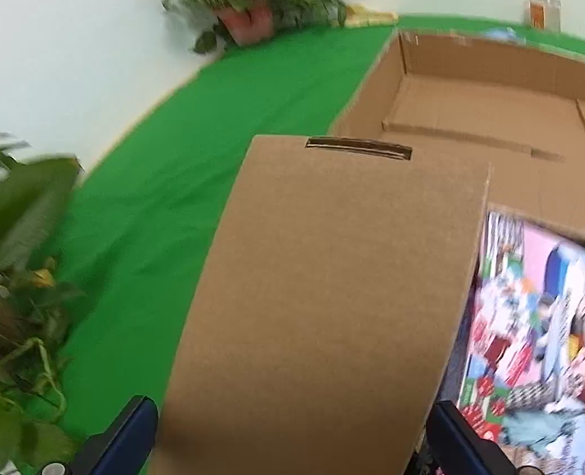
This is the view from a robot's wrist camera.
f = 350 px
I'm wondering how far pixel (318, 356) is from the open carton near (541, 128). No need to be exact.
It's about 39 centimeters.
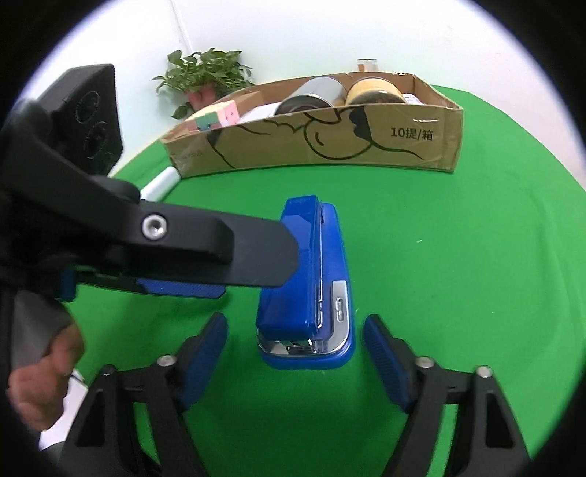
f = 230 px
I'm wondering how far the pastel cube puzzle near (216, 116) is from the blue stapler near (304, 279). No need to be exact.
It's about 25 centimeters.
